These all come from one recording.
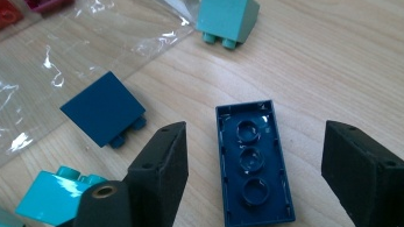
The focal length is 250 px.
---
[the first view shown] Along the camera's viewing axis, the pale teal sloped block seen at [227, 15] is 16.2 cm out.
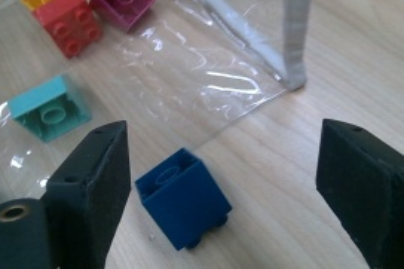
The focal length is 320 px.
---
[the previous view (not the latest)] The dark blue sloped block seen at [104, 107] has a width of 3.1 cm.
